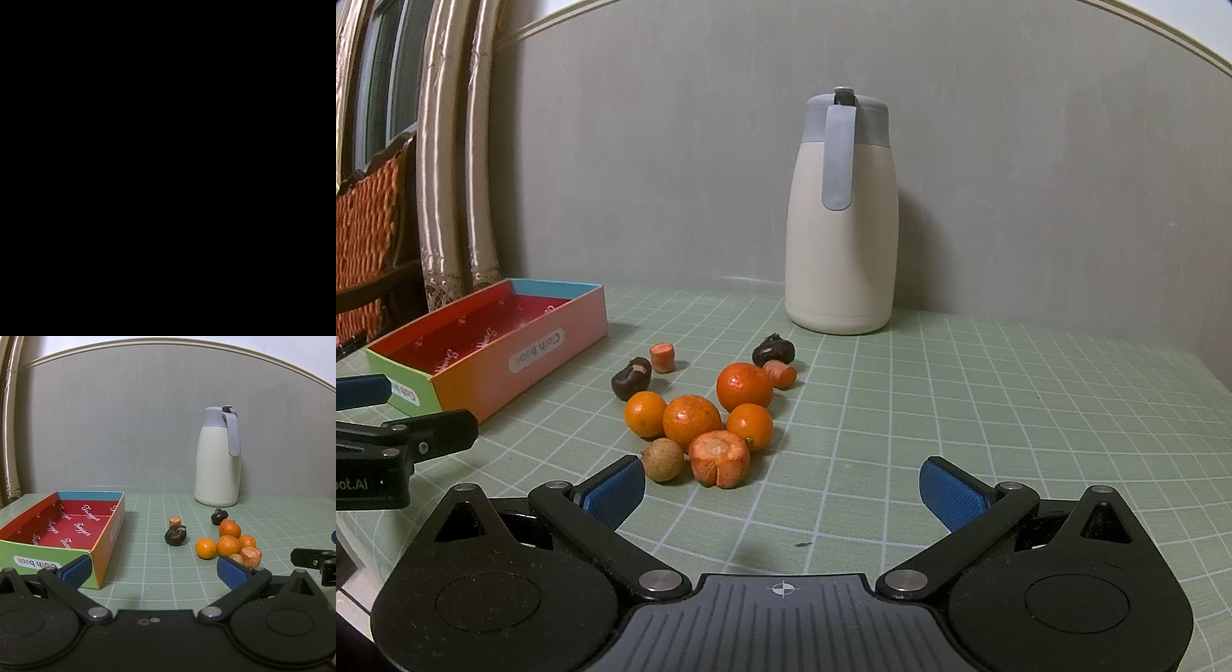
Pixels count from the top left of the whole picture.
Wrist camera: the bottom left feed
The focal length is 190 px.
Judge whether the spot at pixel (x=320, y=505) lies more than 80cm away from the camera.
no
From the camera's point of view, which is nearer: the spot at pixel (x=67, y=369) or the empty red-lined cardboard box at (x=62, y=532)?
The empty red-lined cardboard box at (x=62, y=532), by the look of it.
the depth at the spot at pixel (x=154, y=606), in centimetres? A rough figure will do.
I'd estimate 19cm.
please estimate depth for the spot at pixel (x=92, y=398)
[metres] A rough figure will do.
Depth: 0.54m.
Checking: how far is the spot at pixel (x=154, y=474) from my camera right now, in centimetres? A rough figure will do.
63cm from the camera.
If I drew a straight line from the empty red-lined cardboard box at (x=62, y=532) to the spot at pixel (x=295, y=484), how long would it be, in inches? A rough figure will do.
Around 31in.
